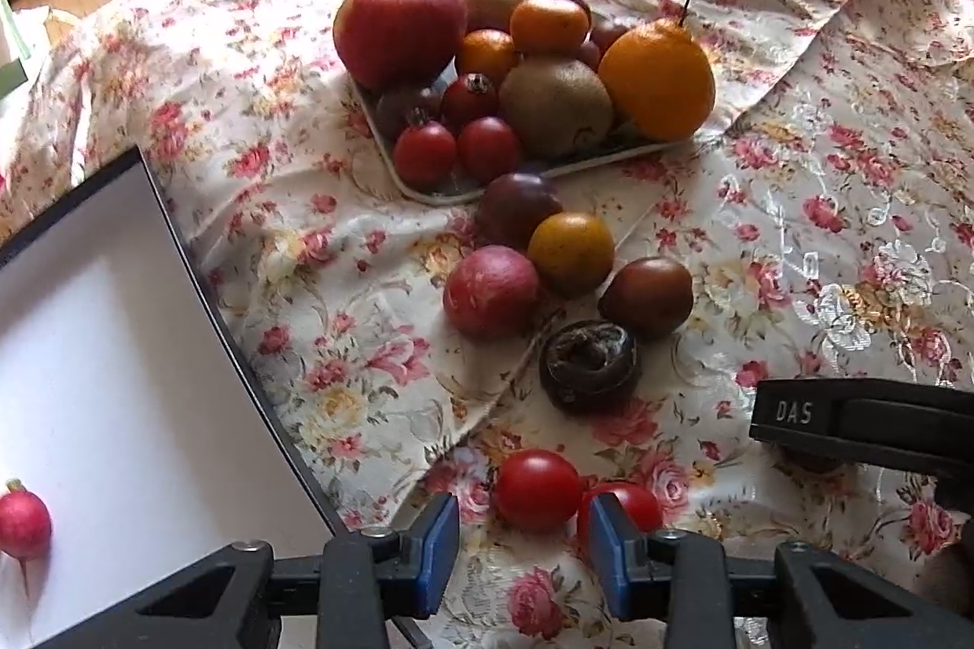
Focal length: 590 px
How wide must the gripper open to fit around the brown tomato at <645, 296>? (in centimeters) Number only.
3.5
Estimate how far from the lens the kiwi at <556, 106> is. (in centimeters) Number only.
27.4
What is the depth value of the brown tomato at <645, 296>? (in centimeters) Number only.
24.1
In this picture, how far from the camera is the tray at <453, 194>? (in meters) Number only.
0.280
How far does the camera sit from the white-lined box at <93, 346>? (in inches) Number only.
10.1
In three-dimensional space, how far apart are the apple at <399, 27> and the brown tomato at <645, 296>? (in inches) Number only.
7.3
